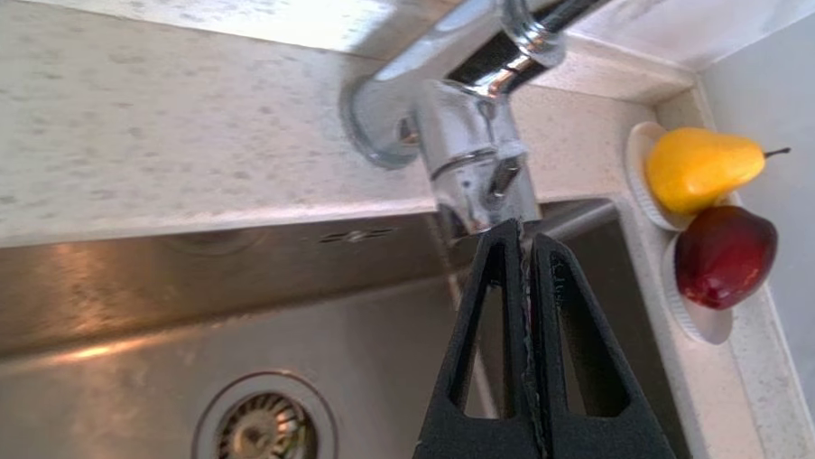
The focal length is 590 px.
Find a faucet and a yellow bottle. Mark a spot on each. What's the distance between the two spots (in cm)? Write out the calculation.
Faucet: pixel (428, 107), depth ≈ 26.3 cm
Yellow bottle: pixel (704, 162), depth ≈ 47.9 cm
Offset across the image ≈ 21.3 cm
Depth offset = 47.9 - 26.3 = 21.6 cm
Total distance = √(offset across the image² + depth offset²) = √(21.3² + 21.6²) = 30.3 cm
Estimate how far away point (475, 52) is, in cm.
24.9
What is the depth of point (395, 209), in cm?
30.3
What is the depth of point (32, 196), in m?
0.19
